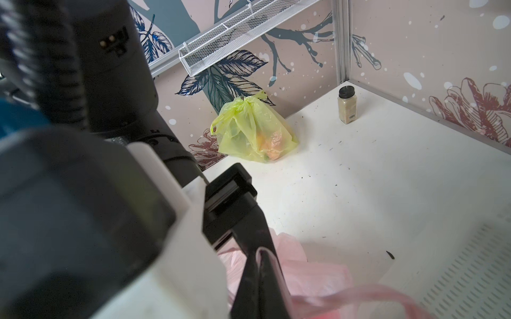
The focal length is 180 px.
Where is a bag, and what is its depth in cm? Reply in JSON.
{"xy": [254, 134], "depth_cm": 56.6}
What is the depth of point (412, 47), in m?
0.502
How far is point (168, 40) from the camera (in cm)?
52.0
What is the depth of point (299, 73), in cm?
71.7
